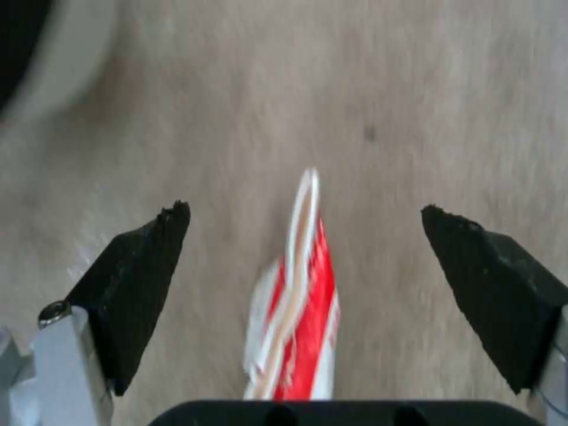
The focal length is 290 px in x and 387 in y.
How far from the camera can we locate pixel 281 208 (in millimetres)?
288

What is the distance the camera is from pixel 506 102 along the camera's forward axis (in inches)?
11.50

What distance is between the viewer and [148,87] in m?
0.326

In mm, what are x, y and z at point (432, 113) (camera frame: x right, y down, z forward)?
(153, -78, 295)

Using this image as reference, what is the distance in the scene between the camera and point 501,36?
306mm

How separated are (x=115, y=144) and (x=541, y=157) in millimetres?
441

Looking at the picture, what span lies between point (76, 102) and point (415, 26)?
0.390 meters

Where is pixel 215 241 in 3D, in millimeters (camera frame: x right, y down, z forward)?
(-69, 20, 288)

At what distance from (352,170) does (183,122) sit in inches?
7.34

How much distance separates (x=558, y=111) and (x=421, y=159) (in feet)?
0.467

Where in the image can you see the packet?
[299, 320]

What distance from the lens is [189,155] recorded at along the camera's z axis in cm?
30.7

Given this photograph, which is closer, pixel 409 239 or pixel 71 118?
pixel 409 239

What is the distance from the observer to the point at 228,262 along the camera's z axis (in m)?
0.283

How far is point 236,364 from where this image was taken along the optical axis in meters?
0.265

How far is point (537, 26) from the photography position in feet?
1.001
